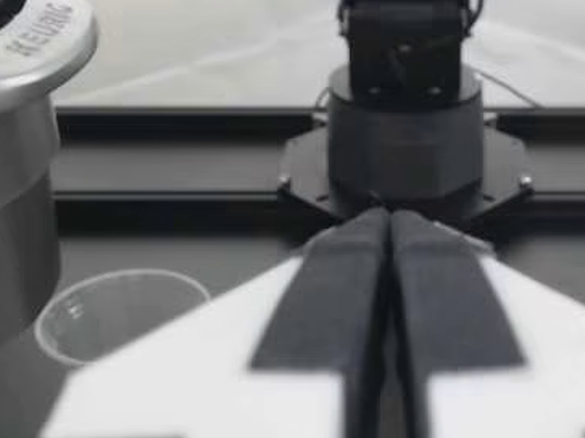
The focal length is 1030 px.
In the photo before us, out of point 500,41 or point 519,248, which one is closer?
point 519,248

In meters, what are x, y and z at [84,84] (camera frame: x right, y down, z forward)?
(-0.196, -0.129, 1.003)

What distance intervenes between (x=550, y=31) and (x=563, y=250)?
293mm

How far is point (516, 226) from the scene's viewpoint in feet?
2.490

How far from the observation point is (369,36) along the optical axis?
64.1cm

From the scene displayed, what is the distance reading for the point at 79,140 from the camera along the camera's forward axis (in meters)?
0.925

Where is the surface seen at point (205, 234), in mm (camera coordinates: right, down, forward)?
(-64, 11, 775)

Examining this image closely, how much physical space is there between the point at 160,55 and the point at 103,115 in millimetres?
88

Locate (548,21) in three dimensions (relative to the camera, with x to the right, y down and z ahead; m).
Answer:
(0.238, -0.184, 0.935)

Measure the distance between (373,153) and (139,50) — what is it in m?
0.377

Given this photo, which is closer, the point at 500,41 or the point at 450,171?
the point at 450,171

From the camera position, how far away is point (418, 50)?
64.2 centimetres

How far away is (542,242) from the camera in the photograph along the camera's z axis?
2.431 feet

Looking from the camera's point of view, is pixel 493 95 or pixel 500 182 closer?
pixel 500 182

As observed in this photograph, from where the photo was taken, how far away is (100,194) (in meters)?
0.804

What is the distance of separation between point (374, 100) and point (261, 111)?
0.264 meters

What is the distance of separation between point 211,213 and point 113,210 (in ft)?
0.245

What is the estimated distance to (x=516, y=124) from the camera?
2.928ft

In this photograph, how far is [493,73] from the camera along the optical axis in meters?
0.967

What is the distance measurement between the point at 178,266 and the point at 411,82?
213 millimetres

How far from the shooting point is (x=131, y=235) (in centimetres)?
77.9
